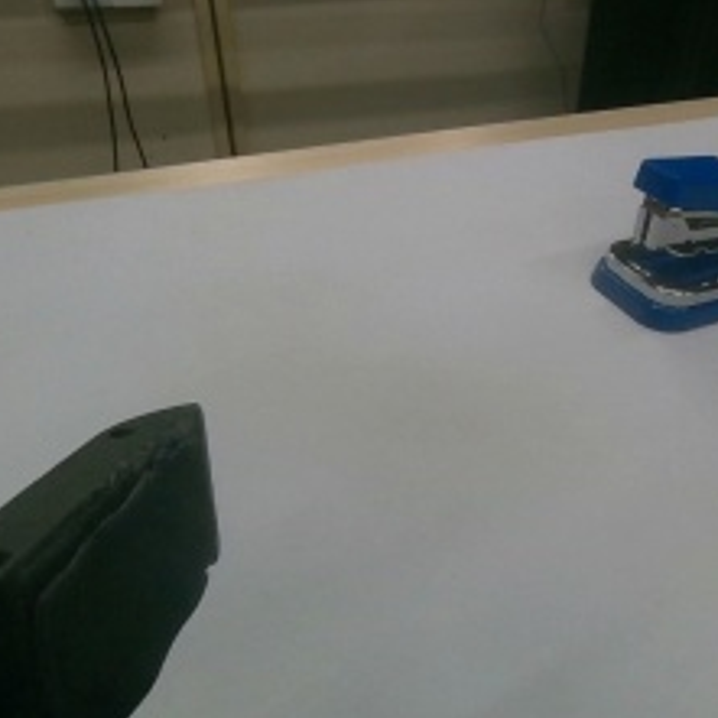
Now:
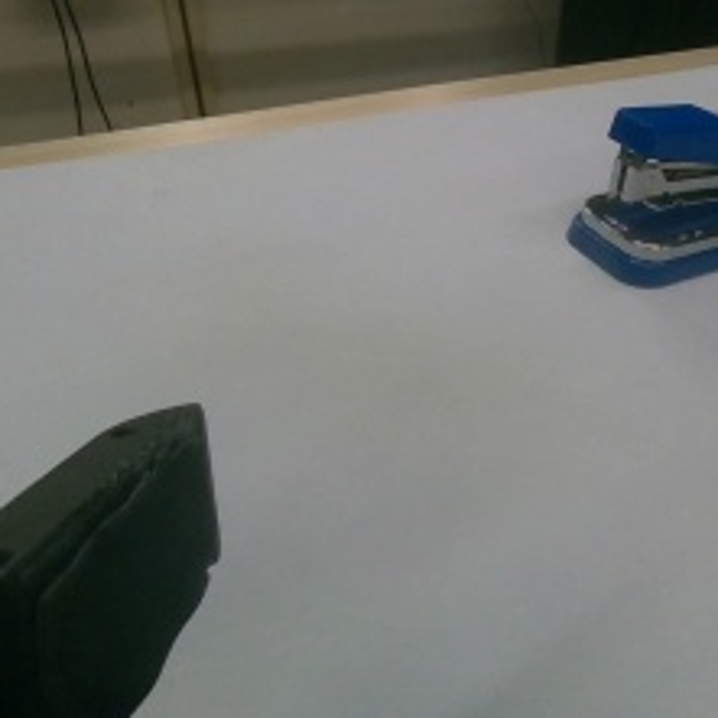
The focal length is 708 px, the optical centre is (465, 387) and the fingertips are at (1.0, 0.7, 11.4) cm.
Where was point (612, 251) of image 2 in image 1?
[635, 296]
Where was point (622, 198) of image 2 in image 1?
[645, 245]
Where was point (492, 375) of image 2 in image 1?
[515, 414]
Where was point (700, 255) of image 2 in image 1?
out of view
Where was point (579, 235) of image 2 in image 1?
[603, 279]
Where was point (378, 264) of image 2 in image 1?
[404, 304]
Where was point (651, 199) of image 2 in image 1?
[673, 246]
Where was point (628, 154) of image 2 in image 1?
[652, 202]
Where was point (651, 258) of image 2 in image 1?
[673, 303]
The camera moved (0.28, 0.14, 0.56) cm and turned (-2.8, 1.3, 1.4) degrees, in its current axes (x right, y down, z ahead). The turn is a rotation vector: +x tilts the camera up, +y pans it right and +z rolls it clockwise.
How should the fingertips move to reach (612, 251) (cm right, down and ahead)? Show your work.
Match in image 1: (635, 296)
Lens distortion: small
Without the rotation = (635, 296) rotated by (2.8, -1.3, -1.4) degrees = (617, 257)
Parallax in y = 257 − 251 = 6 px, too small to triangulate
Depth by eye ≈ 29.2 cm
Right of the camera = (x − centre x) × depth / focal length = (612 − 465) × 29.2 / 708 = 6.1 cm
Down from the camera = (y − centre y) × depth / focal length = (251 − 387) × 29.2 / 708 = -5.6 cm
From the fingertips = (right, down, depth) − fingertips = (6.1, -5.6, 29.2) − (1.0, 0.7, 11.4) = (5.1, -6.3, 17.8) cm
Between the fingers? no
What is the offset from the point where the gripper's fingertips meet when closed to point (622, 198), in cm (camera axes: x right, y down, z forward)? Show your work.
Match in image 1: (645, 245)
Lens distortion: small
Without the rotation = (645, 245) rotated by (2.8, -1.3, -1.4) degrees = (626, 205)
Parallax in y = 205 − 198 = 7 px, too small to triangulate
Depth by eye ≈ 28.9 cm
Right of the camera = (x − centre x) × depth / focal length = (622 − 465) × 28.9 / 708 = 6.4 cm
Down from the camera = (y − centre y) × depth / focal length = (198 − 387) × 28.9 / 708 = -7.7 cm
From the fingertips = (right, down, depth) − fingertips = (6.4, -7.7, 28.9) − (1.0, 0.7, 11.4) = (5.4, -8.4, 17.5) cm
Between the fingers? no
